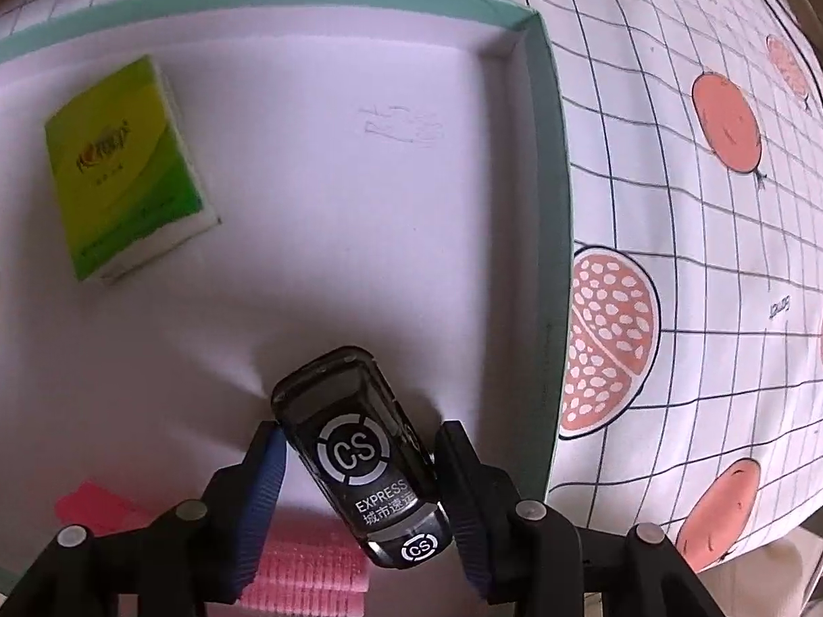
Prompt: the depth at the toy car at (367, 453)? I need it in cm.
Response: about 10.4 centimeters

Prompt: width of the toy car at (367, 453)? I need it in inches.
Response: about 1.2 inches

